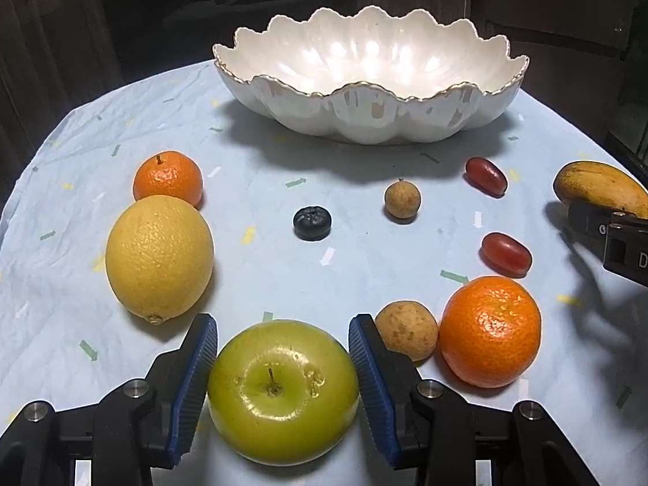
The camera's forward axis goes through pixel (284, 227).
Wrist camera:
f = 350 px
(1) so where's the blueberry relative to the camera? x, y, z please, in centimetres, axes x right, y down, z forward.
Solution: [1.7, -0.5, 19.3]
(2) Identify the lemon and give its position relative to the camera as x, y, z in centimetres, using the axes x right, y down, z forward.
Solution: [-5.1, 1.1, 14.0]
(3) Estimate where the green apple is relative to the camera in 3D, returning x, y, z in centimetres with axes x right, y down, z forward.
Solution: [0.0, 4.4, 9.0]
